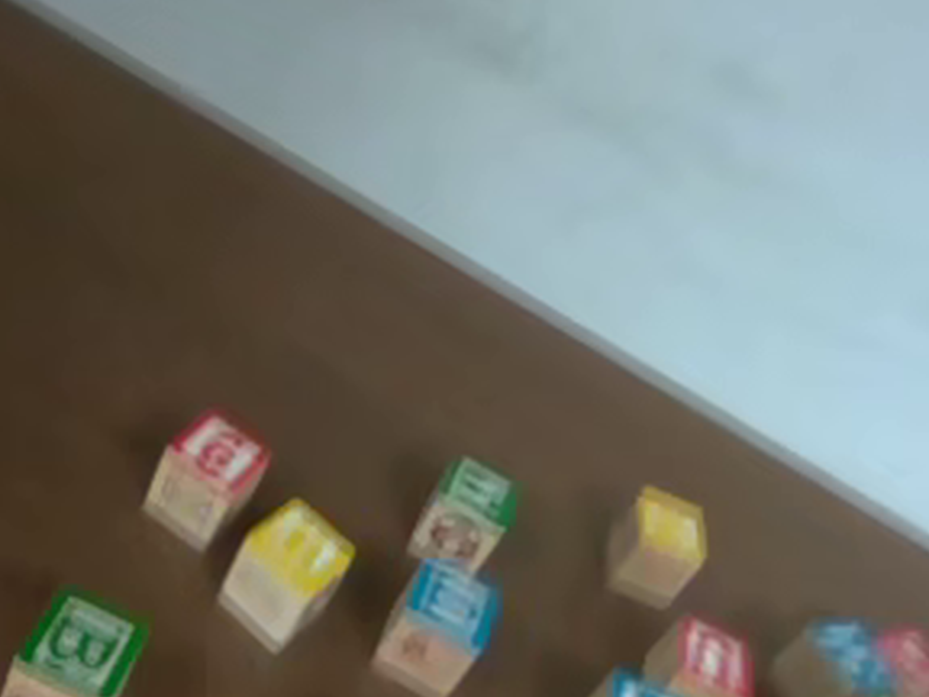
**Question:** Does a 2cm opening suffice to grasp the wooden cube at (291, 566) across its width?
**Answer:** No

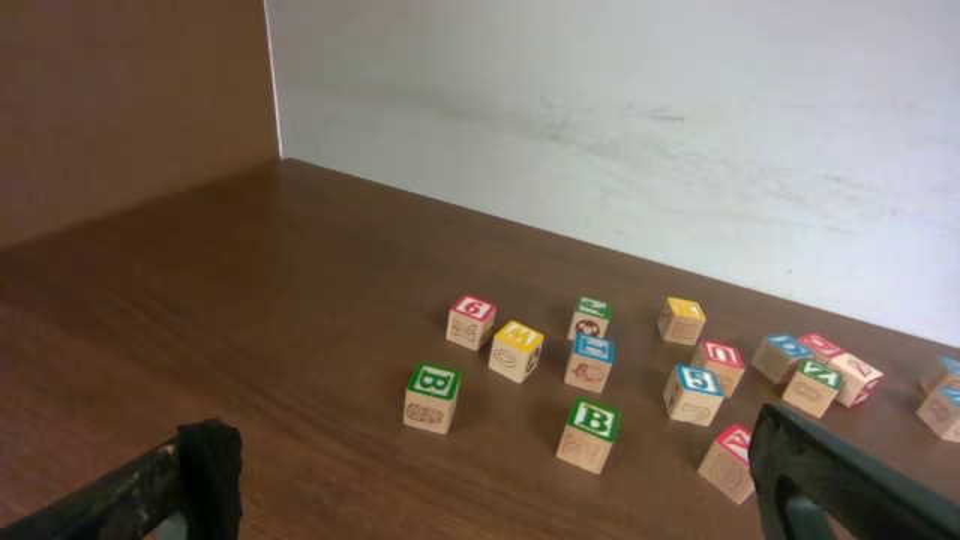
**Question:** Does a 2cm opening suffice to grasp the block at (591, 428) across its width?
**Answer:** No

